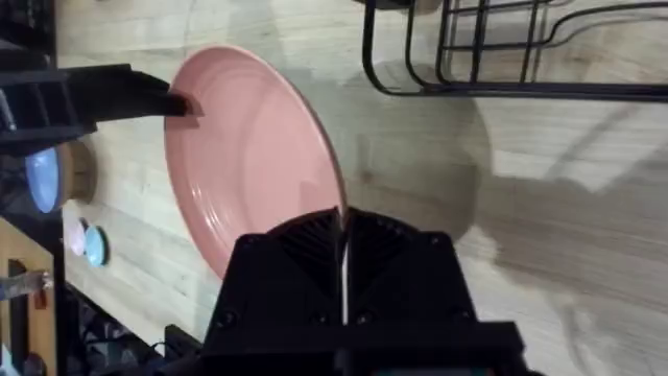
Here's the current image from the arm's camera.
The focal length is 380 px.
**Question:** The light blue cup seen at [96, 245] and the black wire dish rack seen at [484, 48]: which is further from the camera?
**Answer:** the light blue cup

